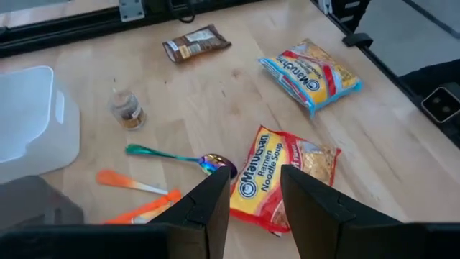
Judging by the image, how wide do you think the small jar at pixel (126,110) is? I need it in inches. around 1.6 inches
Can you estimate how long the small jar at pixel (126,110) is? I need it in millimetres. around 64 millimetres
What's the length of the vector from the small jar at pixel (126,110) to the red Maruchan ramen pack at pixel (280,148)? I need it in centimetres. around 22.5 centimetres
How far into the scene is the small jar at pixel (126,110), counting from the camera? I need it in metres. around 0.338 metres
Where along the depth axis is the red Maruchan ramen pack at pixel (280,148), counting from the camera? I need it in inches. around 11.9 inches
